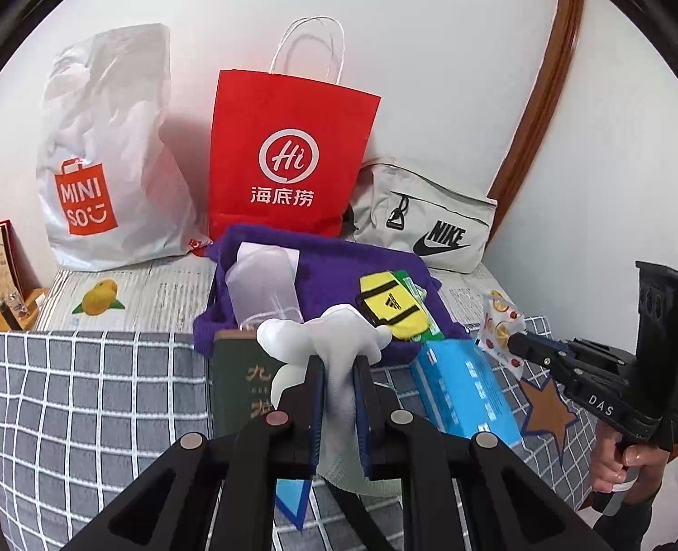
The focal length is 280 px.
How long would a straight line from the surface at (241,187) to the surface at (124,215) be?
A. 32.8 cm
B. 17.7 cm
B
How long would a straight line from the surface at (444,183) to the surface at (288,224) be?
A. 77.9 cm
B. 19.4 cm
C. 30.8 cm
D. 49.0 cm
C
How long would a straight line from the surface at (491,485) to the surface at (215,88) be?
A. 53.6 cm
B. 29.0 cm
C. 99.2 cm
A
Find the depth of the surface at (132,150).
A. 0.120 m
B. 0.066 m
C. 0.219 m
C
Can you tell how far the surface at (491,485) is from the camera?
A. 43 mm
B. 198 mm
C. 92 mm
A
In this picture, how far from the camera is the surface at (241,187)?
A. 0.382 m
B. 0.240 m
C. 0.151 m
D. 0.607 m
A
